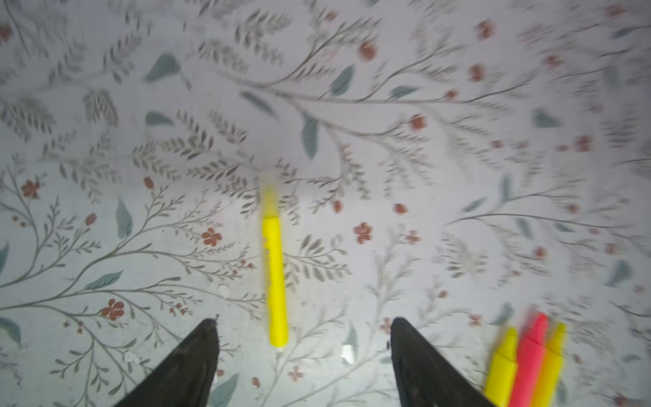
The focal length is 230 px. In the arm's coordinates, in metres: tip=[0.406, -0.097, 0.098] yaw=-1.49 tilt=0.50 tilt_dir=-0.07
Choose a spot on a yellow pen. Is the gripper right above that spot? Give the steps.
Yellow pen: pixel (279, 331)
Spot straight below the gripper: (294, 269)
Gap right in the picture ≈ -0.013 m
Gap up in the picture ≈ -0.044 m
Picture right, in the arm's axes = (cos(yaw), sin(yaw)) = (cos(-1.49), sin(-1.49)) = (0.081, -0.997)
Picture up, in the arm's axes = (-sin(yaw), cos(yaw)) = (0.997, 0.081)
Move = gap right × picture right + gap up × picture up = -0.013 × (0.081, -0.997) + (-0.044) × (0.997, 0.081) = (-0.045, 0.009) m
Goal = tip + move = (0.406, -0.097) + (-0.045, 0.009) = (0.361, -0.088) m
Length of the move = √((-0.045)² + 0.009²) = 0.046 m
Lined up (within 0.02 m)? 0.046 ≥ 0.02, so no
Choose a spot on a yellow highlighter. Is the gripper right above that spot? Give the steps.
Yellow highlighter: pixel (502, 365)
Spot straight below the gripper: (294, 269)
Gap right in the picture ≈ 0.182 m
Gap up in the picture ≈ -0.081 m
Picture right, in the arm's axes = (cos(yaw), sin(yaw)) = (cos(-1.49), sin(-1.49)) = (0.081, -0.997)
Picture up, in the arm's axes = (-sin(yaw), cos(yaw)) = (0.997, 0.081)
Move = gap right × picture right + gap up × picture up = 0.182 × (0.081, -0.997) + (-0.081) × (0.997, 0.081) = (-0.066, -0.188) m
Goal = tip + move = (0.406, -0.097) + (-0.066, -0.188) = (0.340, -0.285) m
Length of the move = √((-0.066)² + (-0.188)²) = 0.199 m
Lined up (within 0.02 m)? 0.199 ≥ 0.02, so no
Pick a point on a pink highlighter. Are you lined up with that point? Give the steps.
Pink highlighter: pixel (532, 348)
Spot straight below the gripper: (294, 269)
Gap right in the picture ≈ 0.212 m
Gap up in the picture ≈ -0.069 m
Picture right, in the arm's axes = (cos(yaw), sin(yaw)) = (cos(-1.49), sin(-1.49)) = (0.081, -0.997)
Picture up, in the arm's axes = (-sin(yaw), cos(yaw)) = (0.997, 0.081)
Move = gap right × picture right + gap up × picture up = 0.212 × (0.081, -0.997) + (-0.069) × (0.997, 0.081) = (-0.052, -0.217) m
Goal = tip + move = (0.406, -0.097) + (-0.052, -0.217) = (0.354, -0.314) m
Length of the move = √((-0.052)² + (-0.217)²) = 0.223 m
Lined up (within 0.02 m)? 0.223 ≥ 0.02, so no
